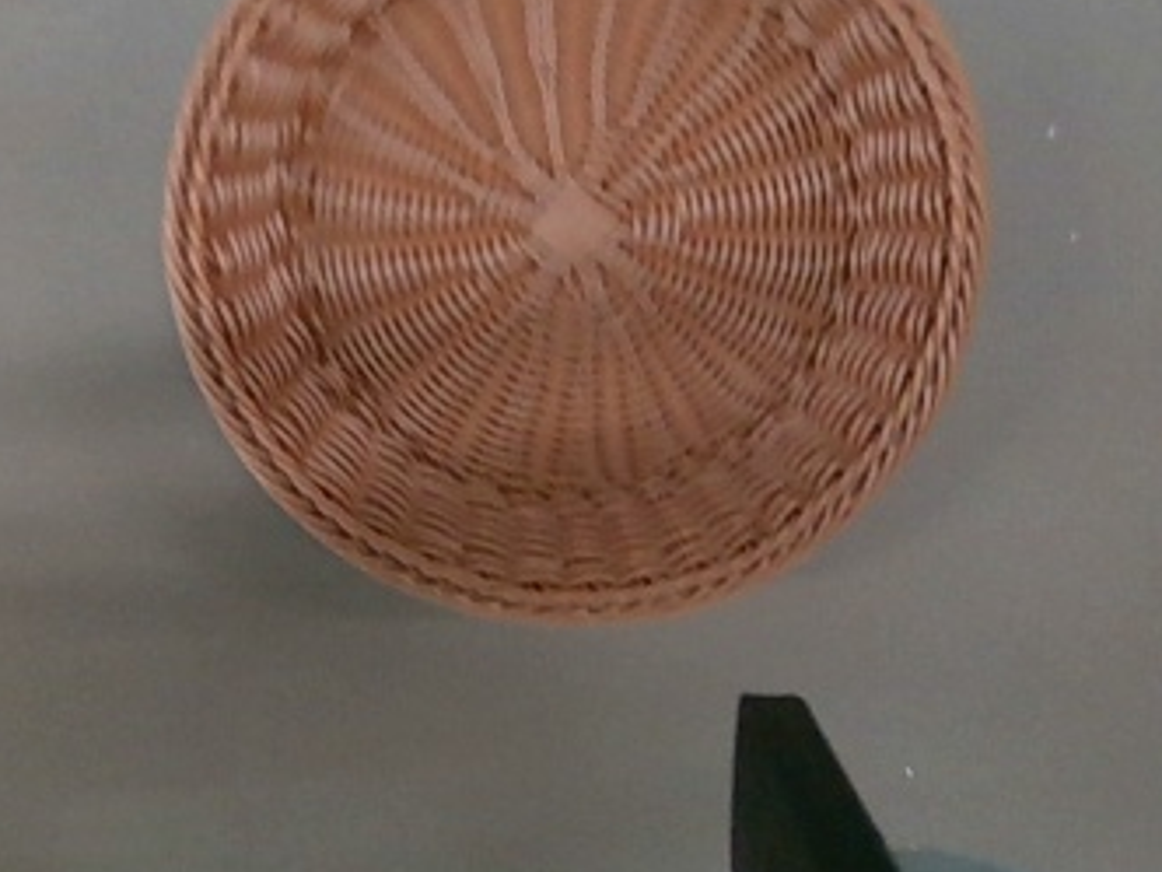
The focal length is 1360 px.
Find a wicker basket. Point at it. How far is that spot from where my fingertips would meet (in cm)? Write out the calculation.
Where the fingertips would meet: at (346, 715), depth: about 16.3 cm
Wicker basket: at (572, 194), depth: about 52.7 cm
Forward = object depth - fingertip depth = 52.7 - 16.3 = 36.4 cm
Right of the fingertips: about 6.1 cm
Down from the fingertips: about -8.6 cm
Straight-line distance = sqrt(forward^2 + right^2 + down^2) = sqrt(36.4^2 + 6.1^2 + (-8.6)^2) = 37.9 cm
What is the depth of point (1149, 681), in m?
0.567
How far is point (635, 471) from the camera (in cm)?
53.9
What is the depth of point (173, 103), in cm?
53.5
